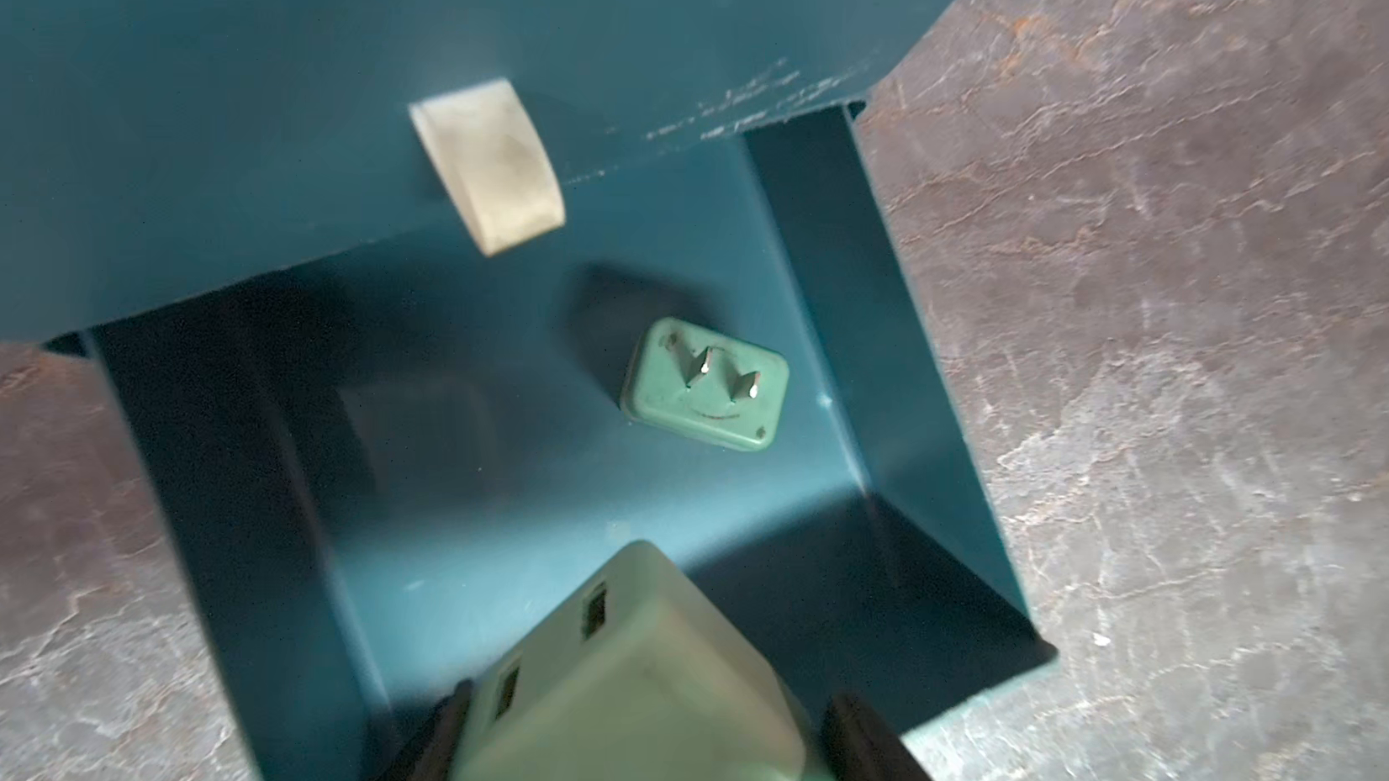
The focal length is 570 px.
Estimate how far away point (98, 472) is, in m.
0.177
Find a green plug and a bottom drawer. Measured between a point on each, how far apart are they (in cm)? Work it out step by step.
Green plug: at (705, 385), depth ≈ 14.9 cm
Bottom drawer: at (402, 469), depth ≈ 18.4 cm
Difference across the image ≈ 9.8 cm
Depth difference = 18.4 − 14.9 = 3.5 cm
Total distance = √(difference across the image² + depth difference²) = √(9.8² + 3.5²) = 10.4 cm
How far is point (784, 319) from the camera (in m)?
0.205
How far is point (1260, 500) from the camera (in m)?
0.225
